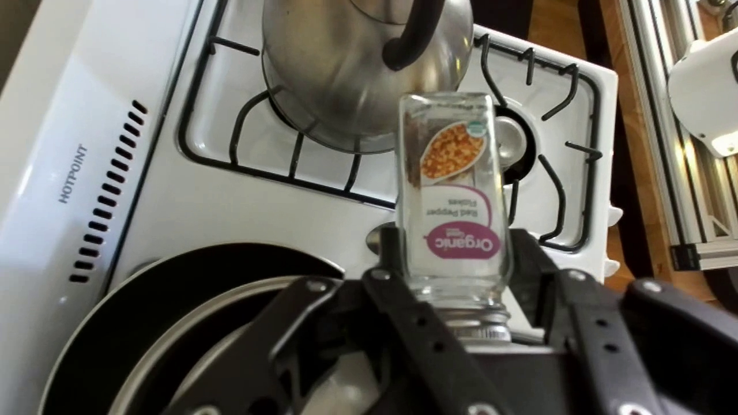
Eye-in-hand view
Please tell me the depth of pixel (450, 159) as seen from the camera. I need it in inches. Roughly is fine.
Somewhere near 6 in.
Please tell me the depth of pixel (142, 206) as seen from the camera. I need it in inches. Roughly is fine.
Somewhere near 15 in.
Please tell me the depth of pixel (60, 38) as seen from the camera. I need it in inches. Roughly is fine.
Somewhere near 12 in.
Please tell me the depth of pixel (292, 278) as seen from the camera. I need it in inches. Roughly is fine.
Somewhere near 10 in.
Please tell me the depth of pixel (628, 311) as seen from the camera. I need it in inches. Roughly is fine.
Somewhere near 5 in.
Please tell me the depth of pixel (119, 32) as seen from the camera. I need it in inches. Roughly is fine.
Somewhere near 13 in.
